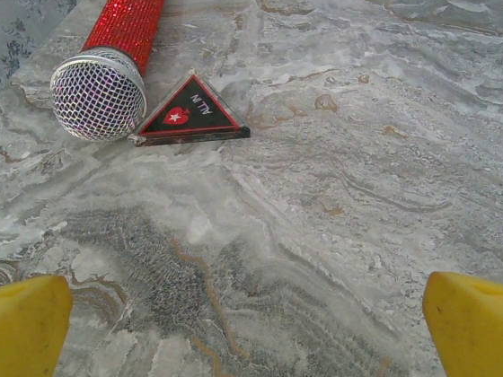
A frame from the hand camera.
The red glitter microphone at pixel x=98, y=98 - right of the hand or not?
No
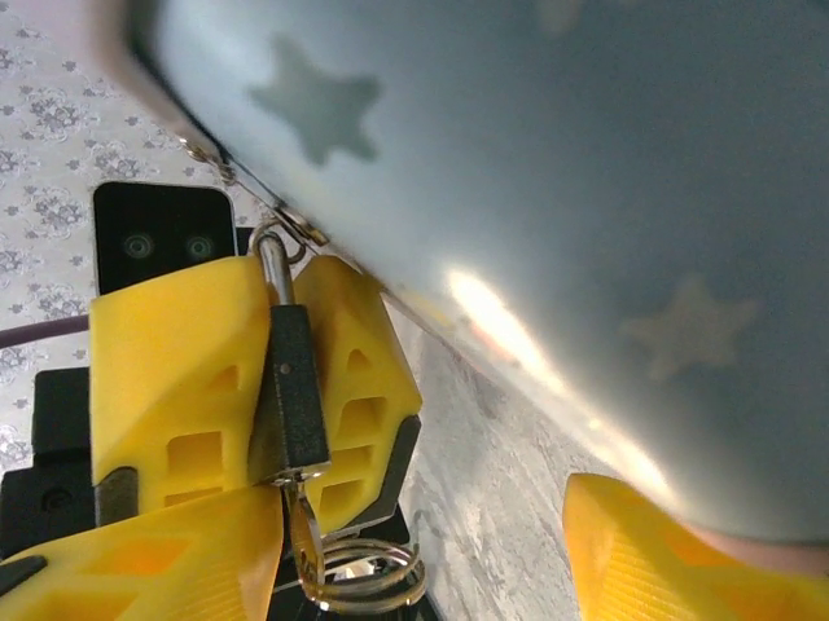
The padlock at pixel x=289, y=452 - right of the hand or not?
No
